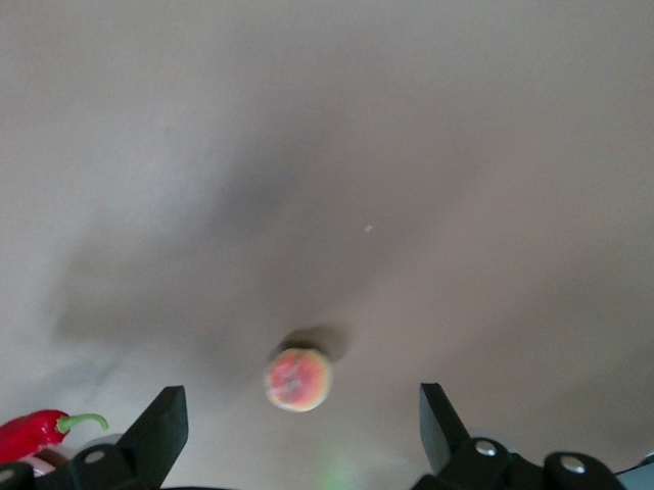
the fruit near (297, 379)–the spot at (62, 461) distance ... 43 centimetres.
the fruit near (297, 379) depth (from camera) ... 44 centimetres.
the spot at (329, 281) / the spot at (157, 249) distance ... 19 centimetres.
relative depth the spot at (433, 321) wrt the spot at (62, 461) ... -10 centimetres.
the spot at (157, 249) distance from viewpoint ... 43 centimetres.
